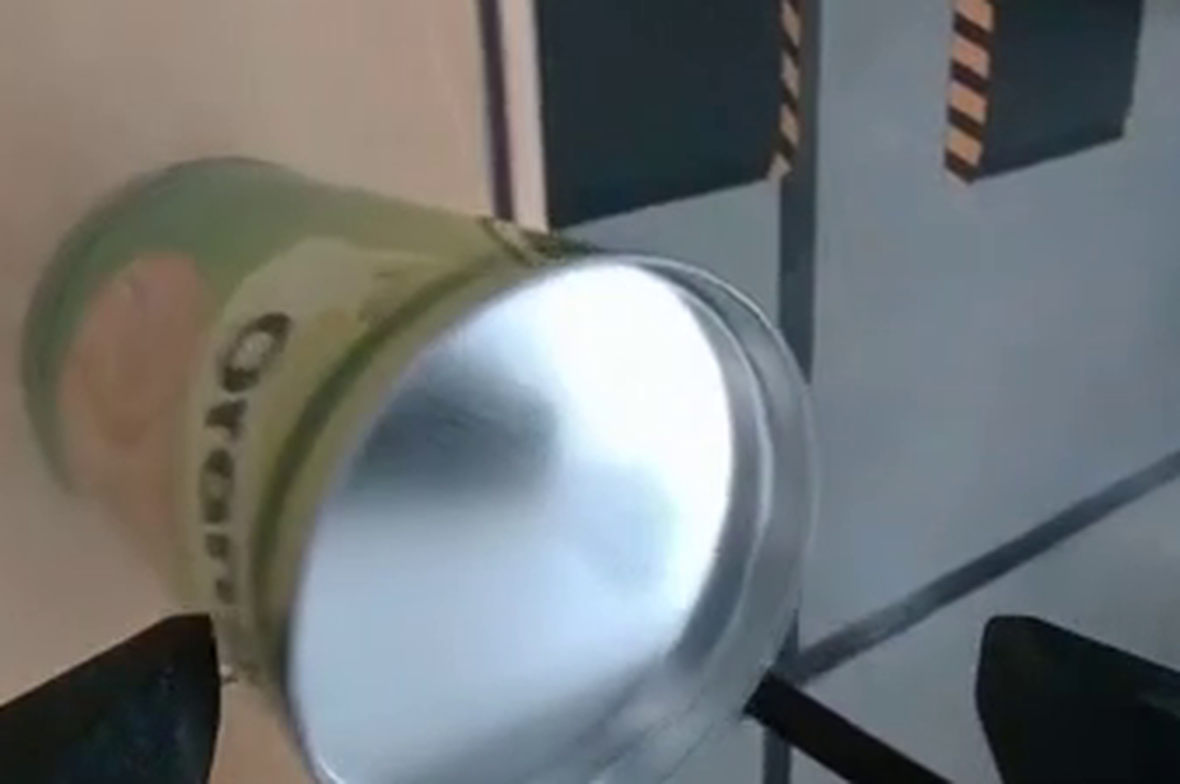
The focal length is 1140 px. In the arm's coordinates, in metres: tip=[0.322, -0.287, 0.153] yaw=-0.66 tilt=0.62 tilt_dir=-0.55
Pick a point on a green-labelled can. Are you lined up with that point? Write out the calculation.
Green-labelled can: at (453, 491)
Going straight down, the gripper lands at: (546, 612)
Gap right in the image ≈ -0.011 m
Gap up in the image ≈ 0.016 m
Image right, in the arm's axes = (cos(yaw), sin(yaw)) = (cos(-0.66), sin(-0.66)) = (0.790, -0.613)
Image up, in the arm's axes = (-sin(yaw), cos(yaw)) = (0.613, 0.790)
Move = gap right · image right + gap up · image up = -0.011 · (0.790, -0.613) + 0.016 · (0.613, 0.790) = (0.001, 0.019) m
Target = tip + move = (0.322, -0.287) + (0.001, 0.019) = (0.323, -0.268) m
Length of the move = √(0.001² + 0.019²) = 0.019 m
Lined up (within 0.02 m)? 0.019 < 0.02, so yes
